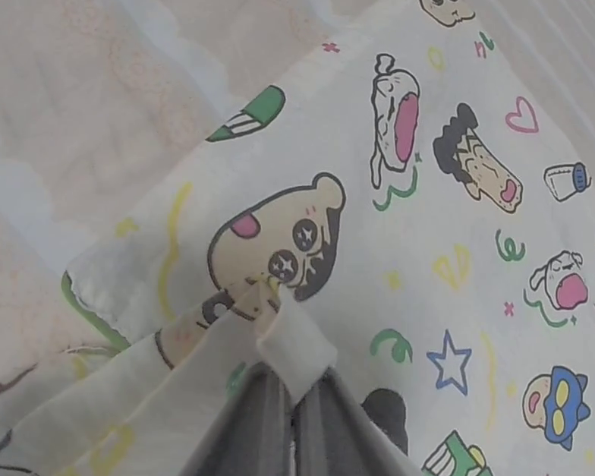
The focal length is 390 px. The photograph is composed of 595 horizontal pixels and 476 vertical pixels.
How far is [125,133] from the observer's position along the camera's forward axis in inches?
4.73

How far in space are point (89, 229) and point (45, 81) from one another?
5.3 cm

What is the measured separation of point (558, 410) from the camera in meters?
0.186

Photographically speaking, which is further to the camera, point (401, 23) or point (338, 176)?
point (401, 23)

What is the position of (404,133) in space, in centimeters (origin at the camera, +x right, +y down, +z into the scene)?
(4.9, -4.6, 17.1)

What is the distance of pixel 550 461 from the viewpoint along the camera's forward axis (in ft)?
0.582

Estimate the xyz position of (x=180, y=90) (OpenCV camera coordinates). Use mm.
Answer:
(-42, -51, 131)

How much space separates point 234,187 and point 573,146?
25.8 centimetres

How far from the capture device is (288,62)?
0.502 feet

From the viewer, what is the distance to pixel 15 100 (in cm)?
10.5

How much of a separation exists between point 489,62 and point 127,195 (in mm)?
215

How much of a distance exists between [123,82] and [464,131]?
0.164 meters

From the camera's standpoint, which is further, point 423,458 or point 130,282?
point 423,458

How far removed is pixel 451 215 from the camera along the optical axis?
0.579 ft

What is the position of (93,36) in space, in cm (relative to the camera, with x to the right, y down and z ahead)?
(-7.3, -6.9, 11.9)

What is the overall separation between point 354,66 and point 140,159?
102 millimetres

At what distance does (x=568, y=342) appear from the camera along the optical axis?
19.8 cm

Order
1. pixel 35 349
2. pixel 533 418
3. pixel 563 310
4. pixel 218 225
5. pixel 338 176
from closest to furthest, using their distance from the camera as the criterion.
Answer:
pixel 35 349 < pixel 218 225 < pixel 338 176 < pixel 533 418 < pixel 563 310

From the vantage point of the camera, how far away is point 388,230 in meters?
0.158

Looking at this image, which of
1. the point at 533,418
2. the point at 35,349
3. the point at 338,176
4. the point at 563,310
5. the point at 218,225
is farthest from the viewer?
the point at 563,310

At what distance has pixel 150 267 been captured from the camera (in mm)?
114

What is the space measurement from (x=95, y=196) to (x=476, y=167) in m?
0.175

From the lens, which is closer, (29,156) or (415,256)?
(29,156)
